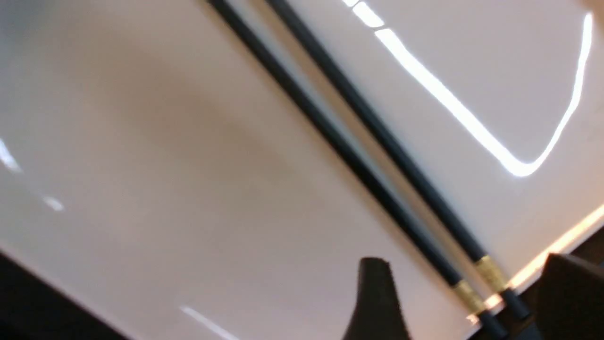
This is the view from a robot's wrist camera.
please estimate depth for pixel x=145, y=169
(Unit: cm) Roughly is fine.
That's 17 cm.
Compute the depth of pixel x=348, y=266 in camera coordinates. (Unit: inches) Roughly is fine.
Depth: 8 in.
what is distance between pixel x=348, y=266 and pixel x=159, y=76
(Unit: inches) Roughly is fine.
The distance is about 4 in.
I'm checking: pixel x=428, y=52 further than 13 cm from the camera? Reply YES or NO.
YES
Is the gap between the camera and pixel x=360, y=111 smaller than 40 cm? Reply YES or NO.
YES
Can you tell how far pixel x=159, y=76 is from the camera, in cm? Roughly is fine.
The camera is 16 cm from pixel x=159, y=76.
